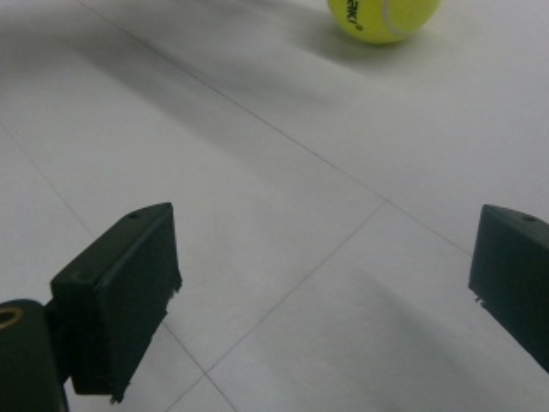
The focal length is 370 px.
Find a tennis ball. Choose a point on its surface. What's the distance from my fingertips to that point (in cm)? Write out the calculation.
Where the fingertips would meet: at (318, 227), depth: about 11.2 cm
Tennis ball: at (380, 21), depth: about 19.5 cm
Forward = object depth - fingertip depth = 19.5 - 11.2 = 8.3 cm
Right of the fingertips: about 3.9 cm
Down from the fingertips: about -10.3 cm
Distance = sqrt(forward^2 + right^2 + down^2) = sqrt(8.3^2 + 3.9^2 + (-10.3)^2) = 13.8 cm
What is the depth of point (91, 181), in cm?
16.4
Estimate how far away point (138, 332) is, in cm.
7.6
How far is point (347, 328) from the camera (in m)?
0.121
